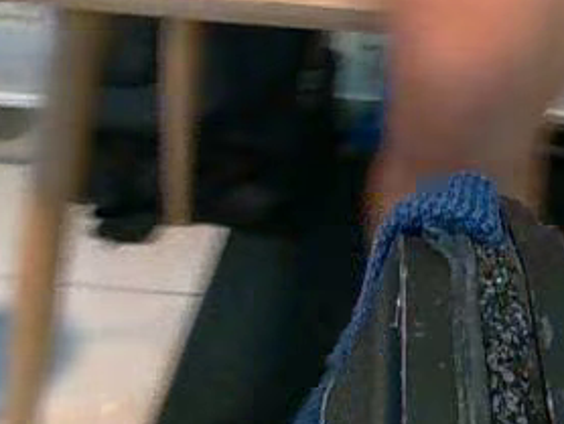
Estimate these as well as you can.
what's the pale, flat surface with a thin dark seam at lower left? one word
floor

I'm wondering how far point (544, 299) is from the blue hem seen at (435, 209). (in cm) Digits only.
1.6

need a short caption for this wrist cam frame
Blurry view past blue knit fabric and wooden legs

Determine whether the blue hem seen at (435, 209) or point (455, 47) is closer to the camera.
blue hem seen at (435, 209)

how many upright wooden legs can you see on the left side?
two wooden legs

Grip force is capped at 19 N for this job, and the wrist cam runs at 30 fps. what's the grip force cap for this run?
The grip force is capped at 19 N.

